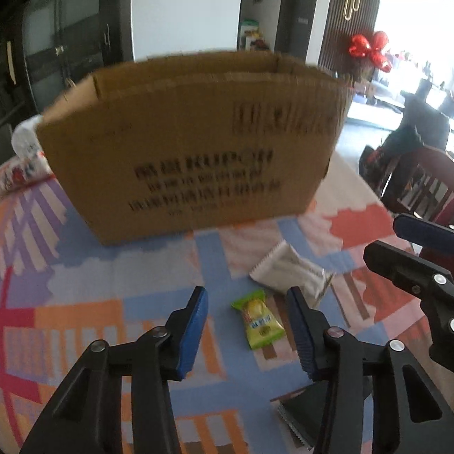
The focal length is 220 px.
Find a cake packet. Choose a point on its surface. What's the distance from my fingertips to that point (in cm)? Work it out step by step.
Where the fingertips would meet: at (246, 293), depth ~ 13.1 cm
Cake packet: at (283, 270), depth ~ 18.1 cm
Ahead = object depth - fingertip depth = 18.1 - 13.1 = 5.0 cm
Right of the fingertips ~ 3.2 cm
Down from the fingertips ~ -0.6 cm
Total distance = sqrt(ahead**2 + right**2 + down**2) = sqrt(5.0**2 + 3.2**2 + (-0.6)**2) = 6.0 cm
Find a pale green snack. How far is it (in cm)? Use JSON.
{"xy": [263, 330], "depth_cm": 15.7}
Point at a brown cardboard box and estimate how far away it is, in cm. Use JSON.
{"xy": [180, 142], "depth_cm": 12.5}
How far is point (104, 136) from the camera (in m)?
0.100
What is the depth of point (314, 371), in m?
0.061
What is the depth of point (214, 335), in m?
0.159
